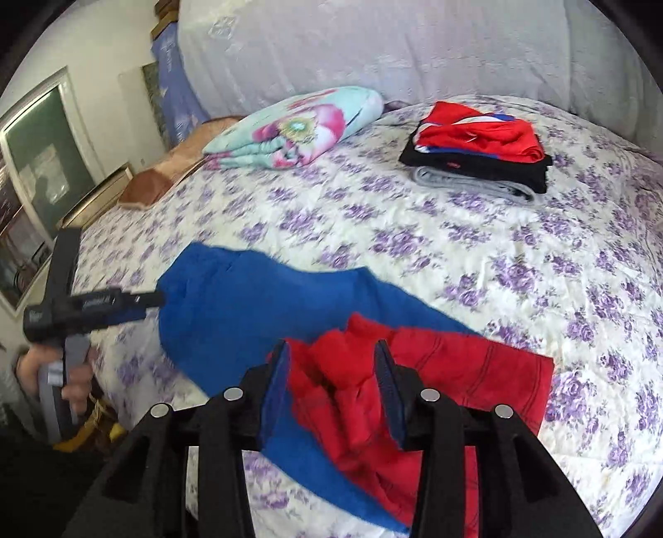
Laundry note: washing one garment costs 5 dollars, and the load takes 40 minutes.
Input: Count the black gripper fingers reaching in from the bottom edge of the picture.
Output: There are two black gripper fingers.
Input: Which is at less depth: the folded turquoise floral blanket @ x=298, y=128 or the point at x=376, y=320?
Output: The point at x=376, y=320
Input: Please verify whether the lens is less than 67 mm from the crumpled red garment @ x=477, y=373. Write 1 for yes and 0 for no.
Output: 0
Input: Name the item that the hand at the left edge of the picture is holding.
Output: It is a black and grey hand-held device with a pistol-style grip.
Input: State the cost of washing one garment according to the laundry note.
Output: Washing one garment costs 5 dollars.
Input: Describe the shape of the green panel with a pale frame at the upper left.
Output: Roughly rectangular
